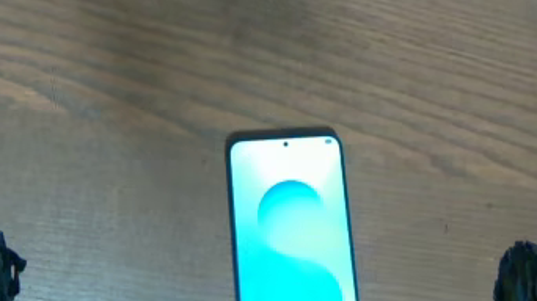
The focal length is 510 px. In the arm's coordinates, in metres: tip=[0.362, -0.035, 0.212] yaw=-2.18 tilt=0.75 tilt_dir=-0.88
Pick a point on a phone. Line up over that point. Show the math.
Phone: at (291, 229)
Going straight down, the gripper lands at: (160, 238)
Offset right in the picture ~ 0.078 m
Offset up in the picture ~ 0.006 m
Picture right, in the arm's axes = (cos(yaw), sin(yaw)) = (cos(-2.18), sin(-2.18)) = (-0.572, -0.820)
Picture up, in the arm's axes = (-sin(yaw), cos(yaw)) = (0.820, -0.572)
Move = offset right * picture right + offset up * picture up = 0.078 * (-0.572, -0.820) + 0.006 * (0.820, -0.572) = (-0.040, -0.067) m
New position = tip + move = (0.362, -0.035) + (-0.040, -0.067) = (0.322, -0.102) m
Length of the move = sqrt((-0.040)**2 + (-0.067)**2) = 0.078 m
Lined up already (within 0.02 m)? 0.078 >= 0.02, so no
